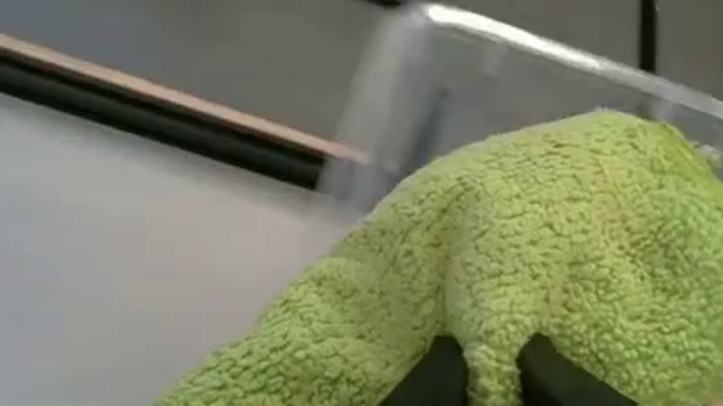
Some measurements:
I want to touch the light green towel at <571, 279>. How should I move, in my own frame, in inches? Leave out the unit. Count right and up and forward as positive.
Answer:
[0.6, 0.5, 0.3]
